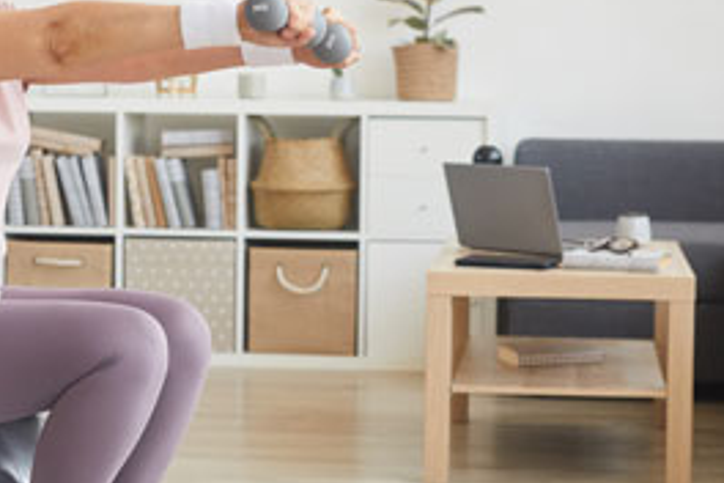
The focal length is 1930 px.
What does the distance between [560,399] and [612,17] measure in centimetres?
125

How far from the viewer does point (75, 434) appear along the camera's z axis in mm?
2425

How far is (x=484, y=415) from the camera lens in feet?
15.1

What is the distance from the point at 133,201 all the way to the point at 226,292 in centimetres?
37

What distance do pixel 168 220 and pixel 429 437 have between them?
1.77 metres

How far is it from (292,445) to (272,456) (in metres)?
0.13

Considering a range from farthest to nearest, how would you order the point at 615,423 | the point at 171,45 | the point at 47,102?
the point at 47,102 → the point at 615,423 → the point at 171,45

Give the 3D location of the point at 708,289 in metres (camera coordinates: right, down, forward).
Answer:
(0.85, 0.12, 4.78)

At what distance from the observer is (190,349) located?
8.52 feet

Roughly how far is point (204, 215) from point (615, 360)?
1626 millimetres

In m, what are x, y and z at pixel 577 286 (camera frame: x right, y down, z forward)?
(0.42, 0.09, 3.76)

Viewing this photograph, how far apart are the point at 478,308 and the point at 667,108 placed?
31.4 inches

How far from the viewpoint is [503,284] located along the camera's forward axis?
149 inches

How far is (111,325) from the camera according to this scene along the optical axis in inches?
95.6

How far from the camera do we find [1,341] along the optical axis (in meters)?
2.42

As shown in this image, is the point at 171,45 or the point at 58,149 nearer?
the point at 171,45

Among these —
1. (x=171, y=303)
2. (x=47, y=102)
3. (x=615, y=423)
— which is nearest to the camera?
(x=171, y=303)

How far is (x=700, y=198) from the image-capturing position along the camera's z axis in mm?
5399

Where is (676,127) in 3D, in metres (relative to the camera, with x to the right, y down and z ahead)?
(0.91, -0.33, 5.62)

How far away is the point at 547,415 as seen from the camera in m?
4.66

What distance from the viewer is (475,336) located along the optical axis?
4.87m

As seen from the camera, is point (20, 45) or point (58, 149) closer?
point (20, 45)

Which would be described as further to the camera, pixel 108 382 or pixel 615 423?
pixel 615 423
